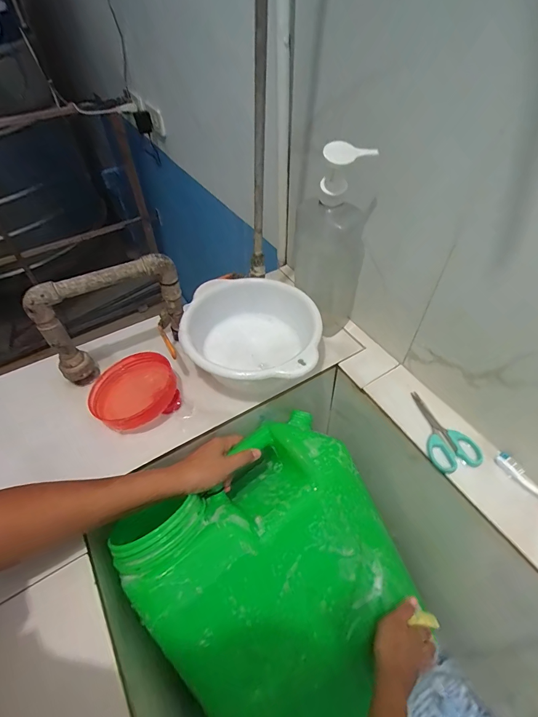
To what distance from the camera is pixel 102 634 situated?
35.7 centimetres

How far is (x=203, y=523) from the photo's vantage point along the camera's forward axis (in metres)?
0.42

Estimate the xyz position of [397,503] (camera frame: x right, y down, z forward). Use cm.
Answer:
(22.3, 25.1, 60.7)

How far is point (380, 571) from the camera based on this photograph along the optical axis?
48.7cm

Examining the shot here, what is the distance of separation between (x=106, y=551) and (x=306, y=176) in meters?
0.61

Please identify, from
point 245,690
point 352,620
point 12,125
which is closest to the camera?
point 245,690

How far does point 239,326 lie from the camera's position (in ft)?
1.94

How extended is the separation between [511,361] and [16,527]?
0.54m

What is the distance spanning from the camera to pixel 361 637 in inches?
17.93

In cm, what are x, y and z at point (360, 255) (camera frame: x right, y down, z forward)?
(13.9, -15.7, 53.7)

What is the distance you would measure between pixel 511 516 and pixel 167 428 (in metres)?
0.45

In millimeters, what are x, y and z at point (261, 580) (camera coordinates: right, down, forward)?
(-8, 256, 407)

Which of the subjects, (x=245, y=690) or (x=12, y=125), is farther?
(x=12, y=125)

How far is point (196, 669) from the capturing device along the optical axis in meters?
0.38

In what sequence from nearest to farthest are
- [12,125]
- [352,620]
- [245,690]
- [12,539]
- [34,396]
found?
[12,539]
[245,690]
[352,620]
[34,396]
[12,125]

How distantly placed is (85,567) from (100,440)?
0.16 metres

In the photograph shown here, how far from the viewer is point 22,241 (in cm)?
154.0

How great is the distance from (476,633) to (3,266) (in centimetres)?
186.1

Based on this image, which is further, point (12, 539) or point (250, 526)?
point (250, 526)

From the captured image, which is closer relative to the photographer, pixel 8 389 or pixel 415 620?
pixel 415 620

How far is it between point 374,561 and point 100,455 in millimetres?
403

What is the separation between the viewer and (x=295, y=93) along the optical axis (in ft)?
1.80

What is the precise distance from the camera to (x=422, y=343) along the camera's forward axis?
0.51 meters
